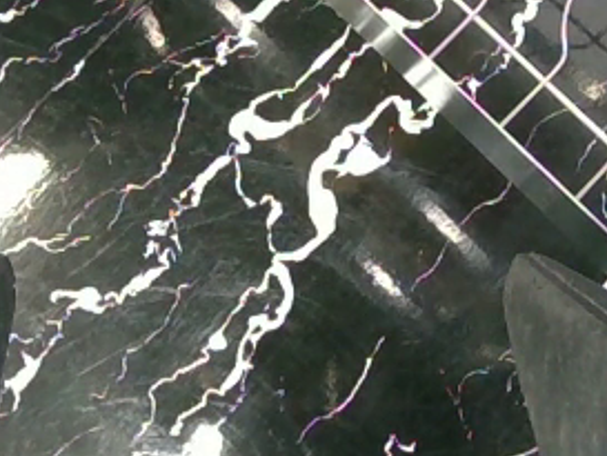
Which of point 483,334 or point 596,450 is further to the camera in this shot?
point 483,334

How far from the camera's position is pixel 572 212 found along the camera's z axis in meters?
0.360

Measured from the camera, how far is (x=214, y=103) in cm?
37.8

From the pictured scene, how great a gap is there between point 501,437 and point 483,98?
0.467 feet

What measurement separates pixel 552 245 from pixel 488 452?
0.293 ft

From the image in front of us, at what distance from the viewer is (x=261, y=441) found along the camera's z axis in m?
0.356

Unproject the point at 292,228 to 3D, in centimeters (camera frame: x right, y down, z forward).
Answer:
(-0.5, 0.0, 37.0)

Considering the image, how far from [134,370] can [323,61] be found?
0.508ft

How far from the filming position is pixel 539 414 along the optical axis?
0.445ft

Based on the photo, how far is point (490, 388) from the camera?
362mm

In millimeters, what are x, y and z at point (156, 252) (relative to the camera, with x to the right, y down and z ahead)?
(-62, 10, 366)

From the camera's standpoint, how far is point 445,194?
1.229ft

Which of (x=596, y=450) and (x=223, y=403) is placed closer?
(x=596, y=450)

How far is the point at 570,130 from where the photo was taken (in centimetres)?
38.2

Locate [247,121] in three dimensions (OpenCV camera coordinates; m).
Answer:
(-0.024, -0.047, 0.377)

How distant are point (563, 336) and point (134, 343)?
0.261 metres

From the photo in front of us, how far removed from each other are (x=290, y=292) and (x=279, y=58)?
0.337ft

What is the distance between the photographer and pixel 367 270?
368mm

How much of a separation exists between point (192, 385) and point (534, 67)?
20.2 cm

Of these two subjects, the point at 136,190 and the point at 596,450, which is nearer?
the point at 596,450

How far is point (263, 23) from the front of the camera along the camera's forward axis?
1.262ft
